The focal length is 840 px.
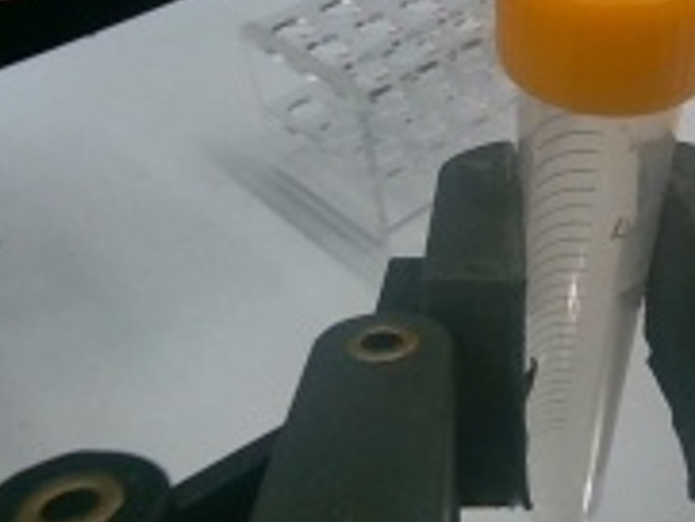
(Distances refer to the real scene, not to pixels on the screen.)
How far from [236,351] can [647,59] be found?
0.272m

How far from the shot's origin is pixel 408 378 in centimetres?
6.6

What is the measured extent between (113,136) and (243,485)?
1.292 feet

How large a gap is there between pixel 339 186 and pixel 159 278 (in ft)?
0.277

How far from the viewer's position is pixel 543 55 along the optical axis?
62mm

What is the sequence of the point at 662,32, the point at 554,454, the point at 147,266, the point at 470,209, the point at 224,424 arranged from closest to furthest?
the point at 662,32 → the point at 470,209 → the point at 554,454 → the point at 224,424 → the point at 147,266

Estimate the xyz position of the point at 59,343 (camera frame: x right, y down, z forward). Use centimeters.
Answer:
(-10.4, 3.0, 34.0)

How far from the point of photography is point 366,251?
34.8 centimetres

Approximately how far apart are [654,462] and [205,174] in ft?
0.802

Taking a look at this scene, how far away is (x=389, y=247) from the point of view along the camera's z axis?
0.346m

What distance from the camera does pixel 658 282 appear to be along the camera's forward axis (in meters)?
0.086

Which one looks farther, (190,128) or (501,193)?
(190,128)

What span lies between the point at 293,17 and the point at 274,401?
0.162m

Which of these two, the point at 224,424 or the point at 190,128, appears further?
the point at 190,128

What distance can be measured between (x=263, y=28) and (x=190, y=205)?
8.7 cm

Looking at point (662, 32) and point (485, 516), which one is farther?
point (485, 516)

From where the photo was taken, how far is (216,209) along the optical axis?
38.5 cm

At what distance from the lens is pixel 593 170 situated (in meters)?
0.071

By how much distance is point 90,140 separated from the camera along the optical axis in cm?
44.2

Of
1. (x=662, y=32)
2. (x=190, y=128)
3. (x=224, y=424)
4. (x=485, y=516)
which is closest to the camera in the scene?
(x=662, y=32)

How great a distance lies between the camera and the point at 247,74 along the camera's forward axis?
1.536 feet

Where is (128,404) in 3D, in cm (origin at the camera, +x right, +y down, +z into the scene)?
(-7.3, 4.9, 31.2)

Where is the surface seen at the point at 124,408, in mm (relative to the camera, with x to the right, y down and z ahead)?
(-73, 50, 310)
